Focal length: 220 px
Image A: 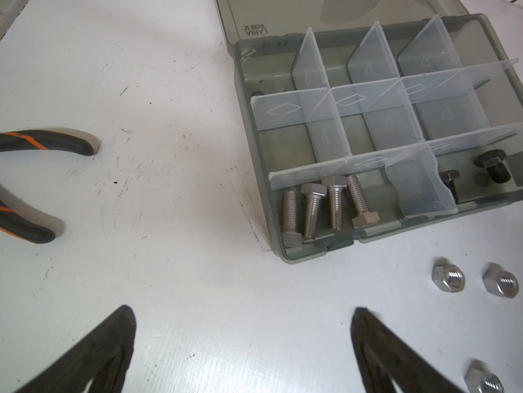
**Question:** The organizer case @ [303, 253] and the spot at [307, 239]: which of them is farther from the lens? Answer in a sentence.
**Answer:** Between the organizer case @ [303, 253] and the spot at [307, 239], the more distant from the lens is the spot at [307, 239].

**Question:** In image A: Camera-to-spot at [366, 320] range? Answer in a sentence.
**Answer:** Looking through the camera, the spot at [366, 320] is about 8.9 cm away.

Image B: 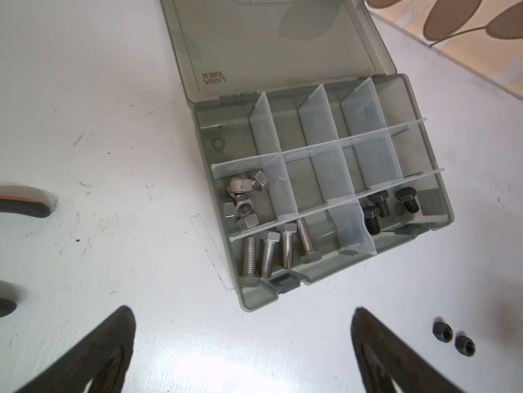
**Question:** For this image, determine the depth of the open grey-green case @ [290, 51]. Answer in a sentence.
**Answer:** The estimated depth of the open grey-green case @ [290, 51] from the camera is 31.1 cm.

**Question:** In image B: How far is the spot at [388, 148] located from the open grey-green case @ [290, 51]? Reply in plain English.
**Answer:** Straight-line distance, the spot at [388, 148] to the open grey-green case @ [290, 51]: 18.0 cm.

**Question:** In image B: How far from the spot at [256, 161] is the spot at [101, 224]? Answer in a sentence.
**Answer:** A string stretched from the spot at [101, 224] to the spot at [256, 161] would measure 17.0 cm.

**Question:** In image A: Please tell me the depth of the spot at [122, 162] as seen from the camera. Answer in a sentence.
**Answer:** The spot at [122, 162] appears at a camera distance of 21.0 cm.

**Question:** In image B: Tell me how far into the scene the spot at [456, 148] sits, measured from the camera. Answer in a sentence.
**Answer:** Seen from the camera, the spot at [456, 148] lies at a depth of 39.9 cm.

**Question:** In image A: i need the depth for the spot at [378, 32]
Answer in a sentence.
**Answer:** In camera coordinates, the spot at [378, 32] has a depth of 22.7 cm.

